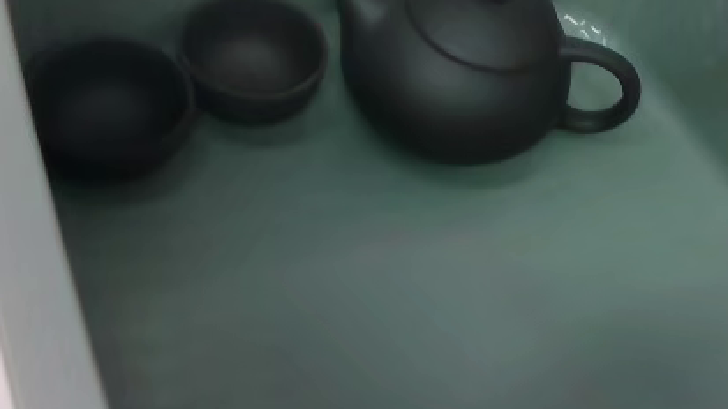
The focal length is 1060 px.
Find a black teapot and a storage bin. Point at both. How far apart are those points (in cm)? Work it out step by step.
Black teapot: at (459, 55), depth ≈ 34.3 cm
Storage bin: at (356, 348), depth ≈ 31.1 cm
Offset across the image ≈ 9.2 cm
Depth offset = 34.3 - 31.1 = 3.2 cm
Distance = √(offset across the image² + depth offset²) = √(9.2² + 3.2²) = 9.7 cm
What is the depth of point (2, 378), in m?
0.140
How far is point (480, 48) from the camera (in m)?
0.344
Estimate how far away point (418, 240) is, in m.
0.340
